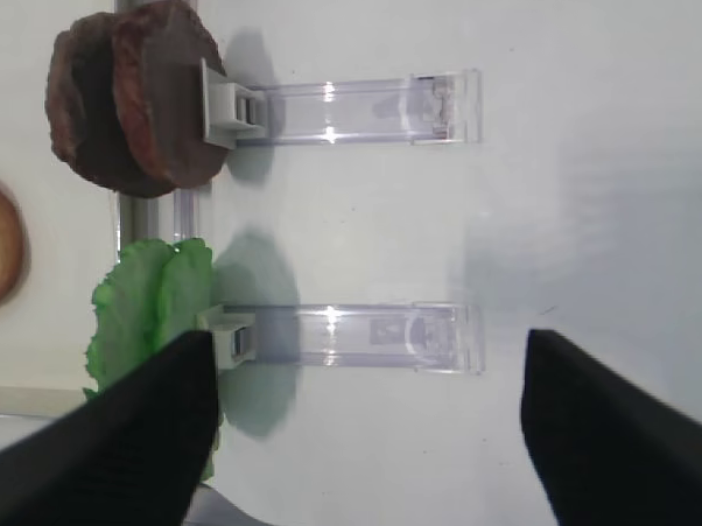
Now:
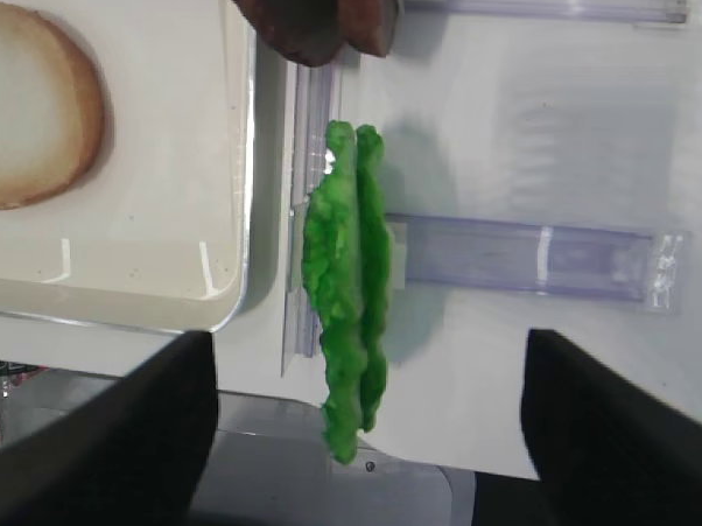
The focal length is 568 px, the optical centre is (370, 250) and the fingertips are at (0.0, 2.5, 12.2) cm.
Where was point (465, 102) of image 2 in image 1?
[294, 211]
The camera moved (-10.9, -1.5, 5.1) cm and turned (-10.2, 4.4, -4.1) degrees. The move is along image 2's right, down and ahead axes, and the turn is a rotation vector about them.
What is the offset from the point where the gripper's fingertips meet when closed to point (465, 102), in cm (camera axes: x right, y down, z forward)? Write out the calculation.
Match in image 1: (294, 211)
Lens distortion: small
Without the rotation = (294, 211) rotated by (10.2, -4.4, 4.1) degrees = (253, 99)
Parallax in x = 253 − 465 = -212 px
Pixels from centre = 253 − 370 = -117 px
Depth = (focal length × move right − pixels from centre × move ahead) / parallax = (568 × (-10.9) − (-117) × 5.1) / (-212) = (-6191.2 − (-596.7)) / (-212) = -5594.5 / (-212) = 26.4 cm
Right of the camera = (x − centre x) × depth / focal length = (465 − 370) × 26.4 / 568 = 4.4 cm
Down from the camera = (y − centre y) × depth / focal length = (102 − 250) × 26.4 / 568 = -6.9 cm
From the fingertips = (right, down, depth) − fingertips = (4.4, -6.9, 26.4) − (0.0, 2.5, 12.2) = (4.4, -9.4, 14.2) cm
Between the fingers? no
